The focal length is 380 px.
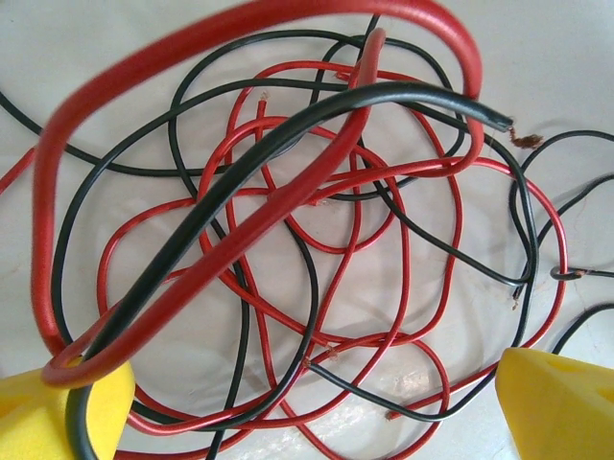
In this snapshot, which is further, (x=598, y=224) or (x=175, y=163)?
(x=598, y=224)

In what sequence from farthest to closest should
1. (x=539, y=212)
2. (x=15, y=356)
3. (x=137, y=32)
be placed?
(x=539, y=212) → (x=137, y=32) → (x=15, y=356)

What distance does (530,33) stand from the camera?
230mm

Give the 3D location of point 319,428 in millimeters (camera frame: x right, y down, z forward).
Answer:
(6, 91, 170)

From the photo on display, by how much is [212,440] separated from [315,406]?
4.8cm

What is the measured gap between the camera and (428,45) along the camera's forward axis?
206mm

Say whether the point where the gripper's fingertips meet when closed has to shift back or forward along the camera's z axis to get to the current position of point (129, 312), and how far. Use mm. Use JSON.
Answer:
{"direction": "back", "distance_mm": 38}

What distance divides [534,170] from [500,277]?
0.09 m

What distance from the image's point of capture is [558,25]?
23.8 cm

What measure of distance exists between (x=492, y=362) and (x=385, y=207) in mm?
104

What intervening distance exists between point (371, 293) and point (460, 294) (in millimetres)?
52

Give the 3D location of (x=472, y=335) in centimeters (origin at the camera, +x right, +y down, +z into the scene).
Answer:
(8.8, 5.7, 19.9)

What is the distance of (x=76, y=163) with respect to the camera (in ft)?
0.49

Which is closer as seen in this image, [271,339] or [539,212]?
[271,339]

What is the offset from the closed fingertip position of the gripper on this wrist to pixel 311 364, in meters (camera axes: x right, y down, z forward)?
(0.000, 0.022, 0.065)

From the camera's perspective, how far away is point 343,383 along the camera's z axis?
0.16 metres

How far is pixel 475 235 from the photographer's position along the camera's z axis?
205 mm

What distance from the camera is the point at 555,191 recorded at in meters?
0.23

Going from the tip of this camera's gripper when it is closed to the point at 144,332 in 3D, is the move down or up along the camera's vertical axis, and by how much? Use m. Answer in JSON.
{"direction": "up", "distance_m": 0.020}

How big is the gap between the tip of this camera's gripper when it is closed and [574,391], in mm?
54

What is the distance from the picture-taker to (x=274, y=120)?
16.0cm

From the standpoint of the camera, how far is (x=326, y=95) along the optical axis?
0.605 ft

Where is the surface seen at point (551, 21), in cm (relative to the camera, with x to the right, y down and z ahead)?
(15.4, -13.2, 23.6)

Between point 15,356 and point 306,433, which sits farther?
point 306,433

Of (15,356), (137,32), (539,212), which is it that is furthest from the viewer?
(539,212)

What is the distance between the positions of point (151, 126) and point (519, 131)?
201 mm

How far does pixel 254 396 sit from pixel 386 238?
96 mm
